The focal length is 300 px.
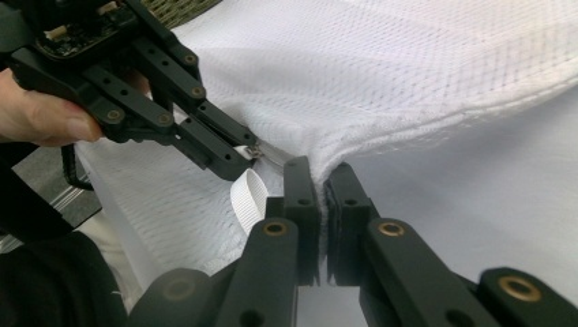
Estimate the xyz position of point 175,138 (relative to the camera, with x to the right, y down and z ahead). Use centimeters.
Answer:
(-6.3, -1.4, 16.5)

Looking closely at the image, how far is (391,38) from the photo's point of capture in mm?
259

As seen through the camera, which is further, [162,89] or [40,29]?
[162,89]

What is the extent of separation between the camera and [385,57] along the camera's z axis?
0.805ft

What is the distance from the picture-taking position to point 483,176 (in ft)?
0.57

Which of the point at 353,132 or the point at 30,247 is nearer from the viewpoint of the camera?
the point at 353,132

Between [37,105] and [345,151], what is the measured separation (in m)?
0.17

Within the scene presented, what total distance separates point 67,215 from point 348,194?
1.55 meters

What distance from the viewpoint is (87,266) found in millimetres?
306

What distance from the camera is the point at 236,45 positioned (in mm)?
324

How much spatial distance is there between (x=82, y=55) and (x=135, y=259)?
0.13 meters

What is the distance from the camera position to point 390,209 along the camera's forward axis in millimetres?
179

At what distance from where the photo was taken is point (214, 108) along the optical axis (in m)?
0.18

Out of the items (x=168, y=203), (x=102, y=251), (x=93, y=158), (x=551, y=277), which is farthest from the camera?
(x=102, y=251)

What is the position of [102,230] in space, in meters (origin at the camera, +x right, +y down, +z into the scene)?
(-0.227, 0.082, 0.360)

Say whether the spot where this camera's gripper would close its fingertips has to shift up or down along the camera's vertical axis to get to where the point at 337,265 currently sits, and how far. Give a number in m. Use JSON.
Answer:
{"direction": "down", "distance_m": 0.020}

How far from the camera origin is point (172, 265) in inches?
7.57

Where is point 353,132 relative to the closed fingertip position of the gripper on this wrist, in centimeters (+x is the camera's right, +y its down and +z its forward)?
(1.7, -2.0, 0.3)

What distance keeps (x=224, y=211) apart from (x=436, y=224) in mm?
135

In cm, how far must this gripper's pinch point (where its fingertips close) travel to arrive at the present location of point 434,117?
6.1

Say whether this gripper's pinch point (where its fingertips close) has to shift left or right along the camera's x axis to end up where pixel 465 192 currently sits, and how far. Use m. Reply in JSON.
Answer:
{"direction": "right", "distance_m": 0.095}

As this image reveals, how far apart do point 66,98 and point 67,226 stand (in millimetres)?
463

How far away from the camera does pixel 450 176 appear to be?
0.587 ft

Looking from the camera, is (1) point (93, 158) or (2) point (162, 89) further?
(1) point (93, 158)

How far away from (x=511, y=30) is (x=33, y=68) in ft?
1.02

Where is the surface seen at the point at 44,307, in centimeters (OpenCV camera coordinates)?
(-21.7, 12.7, 26.1)

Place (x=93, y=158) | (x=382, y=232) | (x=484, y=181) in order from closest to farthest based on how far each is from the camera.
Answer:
(x=382, y=232), (x=484, y=181), (x=93, y=158)
